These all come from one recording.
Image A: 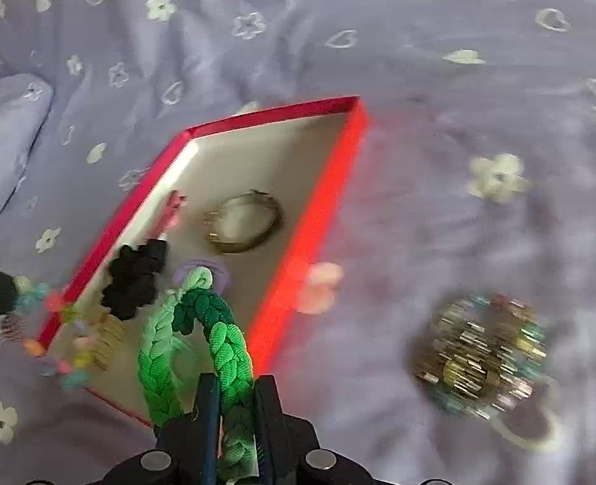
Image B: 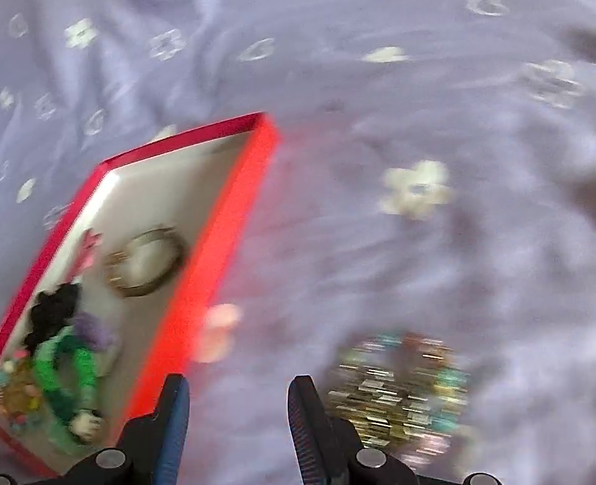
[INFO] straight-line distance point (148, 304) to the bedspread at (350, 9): 13.7 inches.
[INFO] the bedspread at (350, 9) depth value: 14.1 inches.
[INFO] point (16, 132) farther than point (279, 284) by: 12.1 inches.
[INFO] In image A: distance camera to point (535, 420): 5.2 inches.
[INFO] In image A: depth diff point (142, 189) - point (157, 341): 9.4 inches.
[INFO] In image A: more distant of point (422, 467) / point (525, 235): Point (525, 235).
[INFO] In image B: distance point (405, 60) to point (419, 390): 10.0 inches.
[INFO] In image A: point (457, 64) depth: 12.0 inches.
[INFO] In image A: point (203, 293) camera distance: 5.5 inches.
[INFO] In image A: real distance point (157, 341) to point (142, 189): 10.9 inches.
